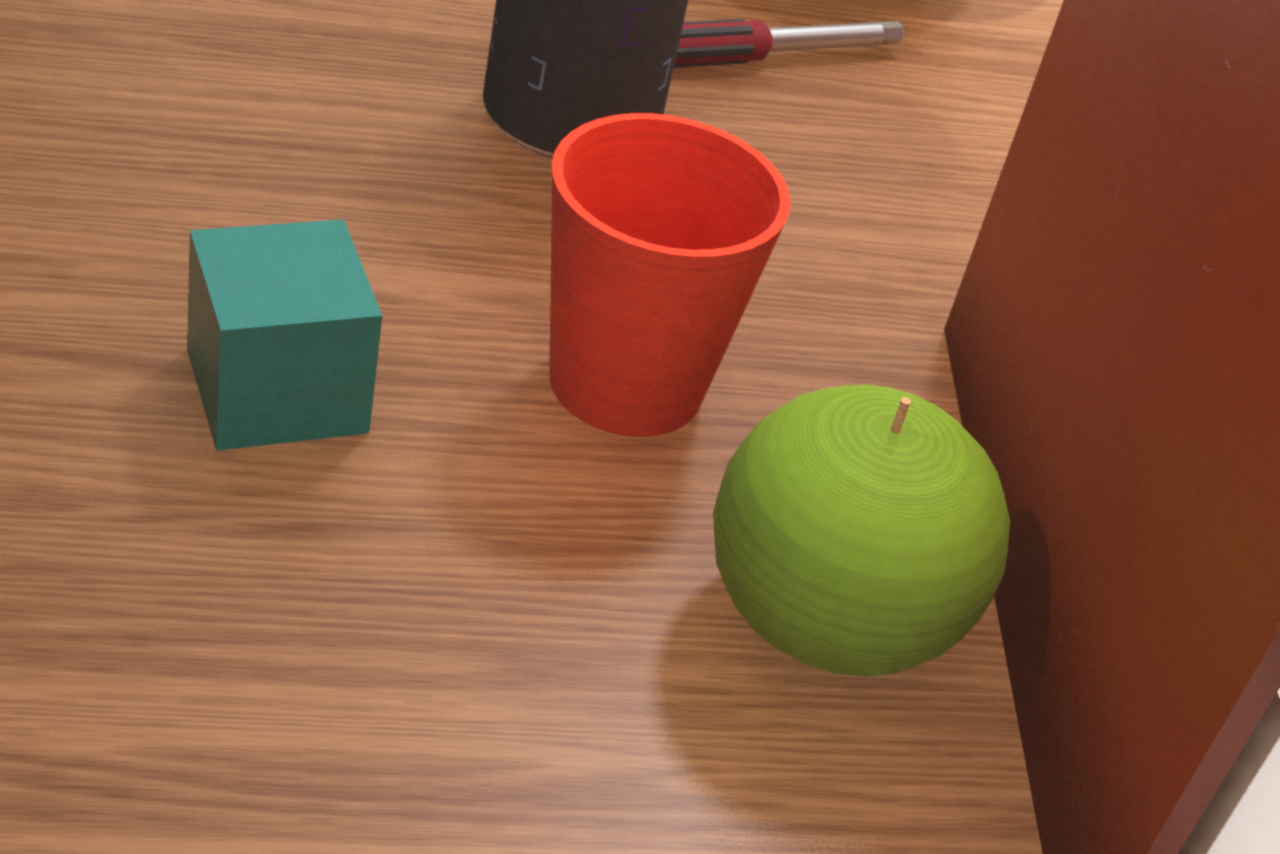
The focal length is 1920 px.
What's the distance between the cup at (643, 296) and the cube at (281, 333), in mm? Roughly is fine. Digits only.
100
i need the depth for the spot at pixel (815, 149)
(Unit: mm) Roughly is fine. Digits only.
718
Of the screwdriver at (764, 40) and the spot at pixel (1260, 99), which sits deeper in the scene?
screwdriver at (764, 40)
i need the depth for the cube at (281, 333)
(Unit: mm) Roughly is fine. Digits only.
524
